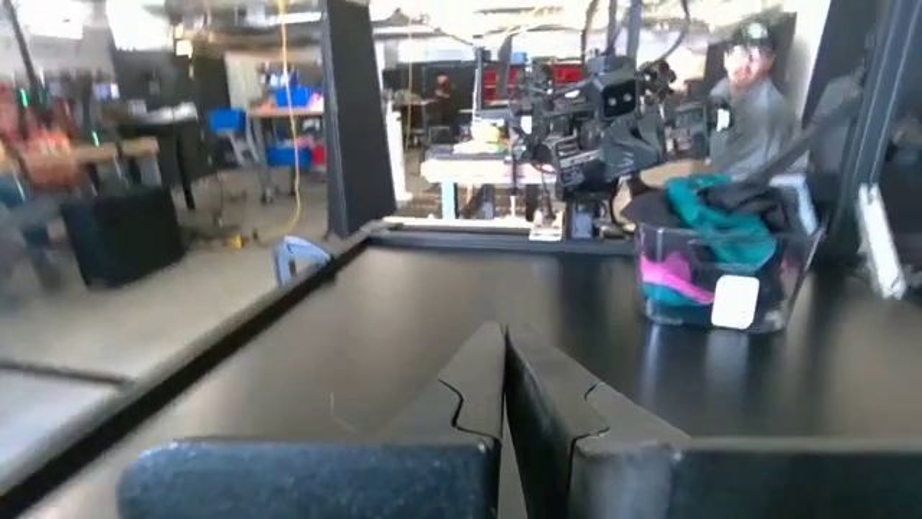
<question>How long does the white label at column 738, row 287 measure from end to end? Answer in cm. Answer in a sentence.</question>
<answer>In the real world, the longest dimension of the white label at column 738, row 287 is about 5.8 cm.</answer>
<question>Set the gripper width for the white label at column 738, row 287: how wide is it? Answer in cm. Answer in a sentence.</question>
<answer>The real width of the white label at column 738, row 287 is roughly 3.9 cm.</answer>
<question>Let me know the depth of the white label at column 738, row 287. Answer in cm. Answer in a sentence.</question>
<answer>Seen from the camera, the white label at column 738, row 287 lies at a depth of 48.0 cm.</answer>
